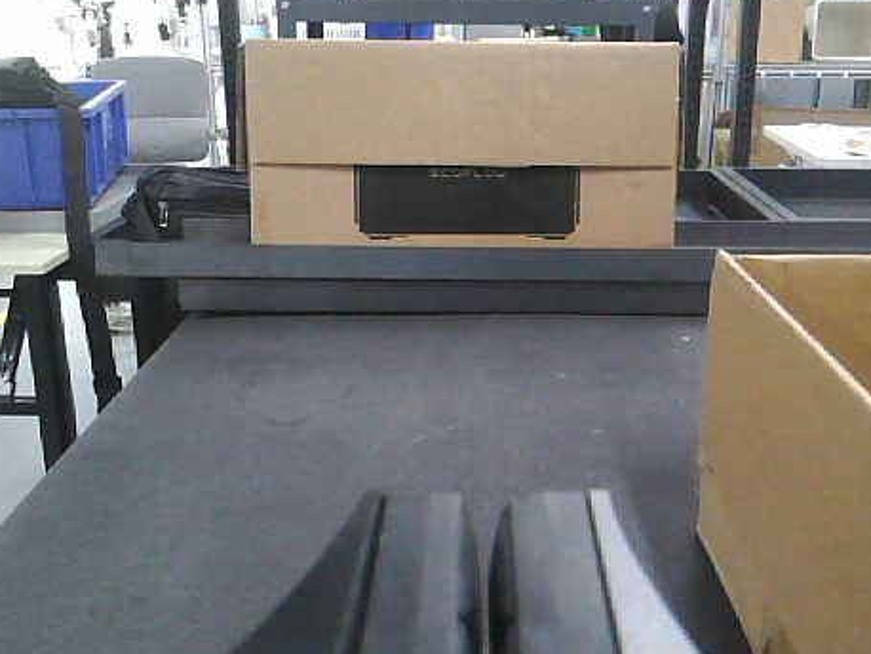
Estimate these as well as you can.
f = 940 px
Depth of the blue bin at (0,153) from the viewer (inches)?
55.0 inches
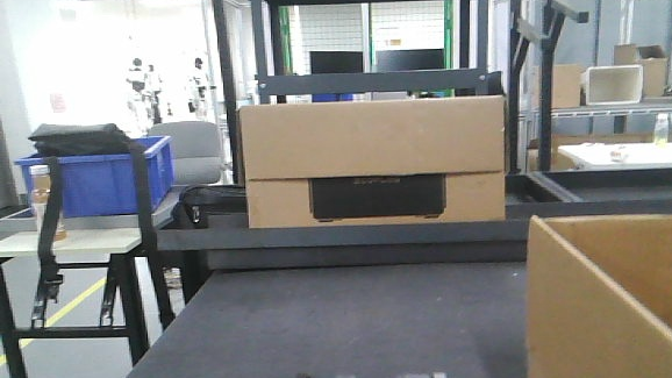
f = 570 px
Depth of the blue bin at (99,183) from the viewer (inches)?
56.6 inches
